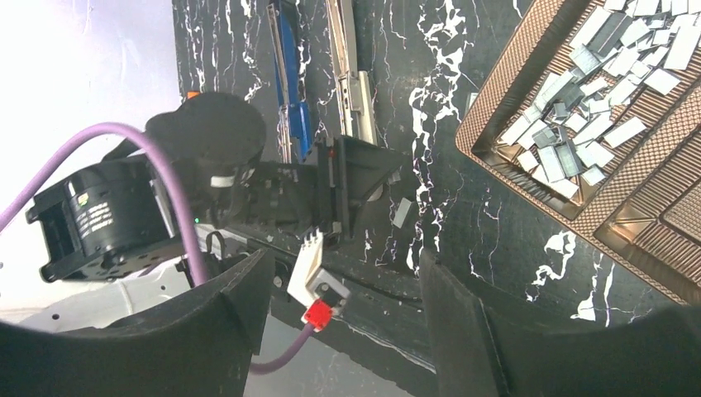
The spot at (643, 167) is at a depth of 23.0 cm.
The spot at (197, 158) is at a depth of 21.3 cm.
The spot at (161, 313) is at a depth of 7.8 cm.
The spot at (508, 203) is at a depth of 33.7 cm.
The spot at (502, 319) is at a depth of 7.3 cm.
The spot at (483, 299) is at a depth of 8.6 cm.
